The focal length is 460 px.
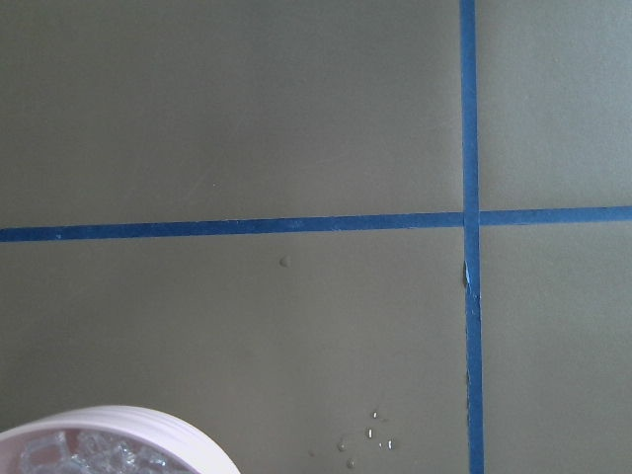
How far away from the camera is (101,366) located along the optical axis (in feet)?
1.061

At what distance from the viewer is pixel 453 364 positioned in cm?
31.5

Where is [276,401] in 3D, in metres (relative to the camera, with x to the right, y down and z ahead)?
(-0.029, 0.116, 0.320)

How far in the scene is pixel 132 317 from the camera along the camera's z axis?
12.67 inches

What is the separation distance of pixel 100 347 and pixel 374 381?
195 mm

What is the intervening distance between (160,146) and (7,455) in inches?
8.39

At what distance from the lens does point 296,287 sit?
0.318 meters

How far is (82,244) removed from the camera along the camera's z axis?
321 millimetres

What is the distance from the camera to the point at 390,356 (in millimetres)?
317

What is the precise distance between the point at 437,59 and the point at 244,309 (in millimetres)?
217

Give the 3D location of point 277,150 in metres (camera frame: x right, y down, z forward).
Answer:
(-0.027, -0.059, 0.315)

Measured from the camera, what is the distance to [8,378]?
32.5cm

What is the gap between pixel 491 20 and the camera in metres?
0.309

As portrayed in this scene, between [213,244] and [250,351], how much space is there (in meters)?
0.079

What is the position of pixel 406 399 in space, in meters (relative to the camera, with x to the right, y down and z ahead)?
(0.062, 0.114, 0.317)

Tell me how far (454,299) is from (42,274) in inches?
11.39

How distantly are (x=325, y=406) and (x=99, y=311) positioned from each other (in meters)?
0.173

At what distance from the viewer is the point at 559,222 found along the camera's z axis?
0.311m
